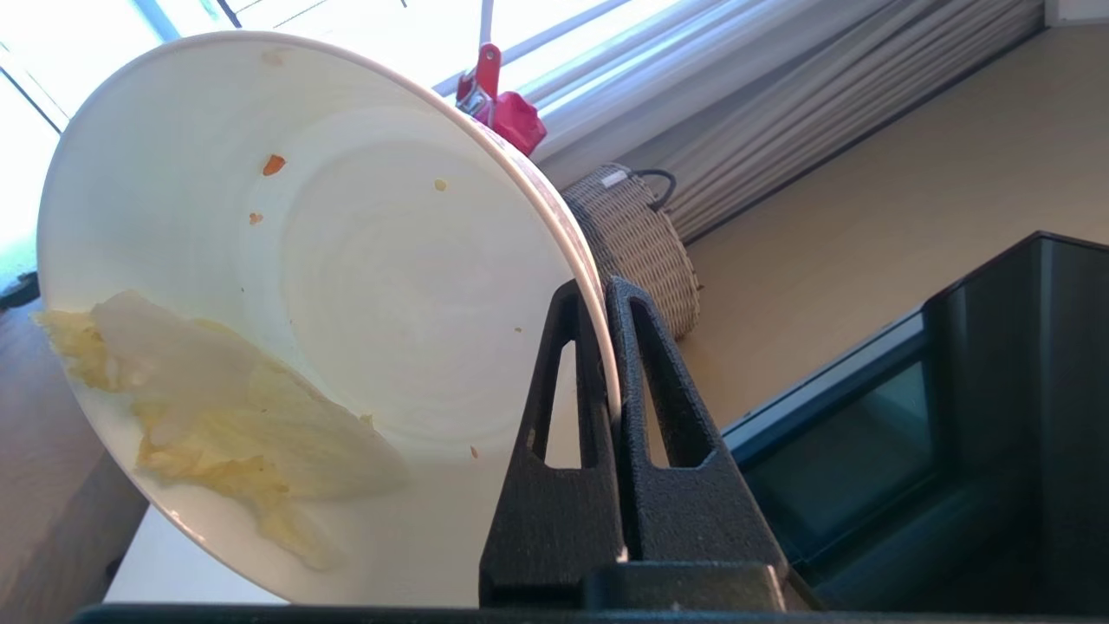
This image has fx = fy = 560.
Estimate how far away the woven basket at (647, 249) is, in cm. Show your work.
Physical size ≈ 39.7 cm
Opposite edges: (607, 163), (687, 332)
Apparent size = √((687 - 607)² + (332 - 163)²) = 187 px
Depth = focal length · physical size / apparent size = 560 · 39.7 / 187 = 118.9 cm
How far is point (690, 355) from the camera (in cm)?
117.4
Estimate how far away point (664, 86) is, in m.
1.429
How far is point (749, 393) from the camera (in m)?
1.022
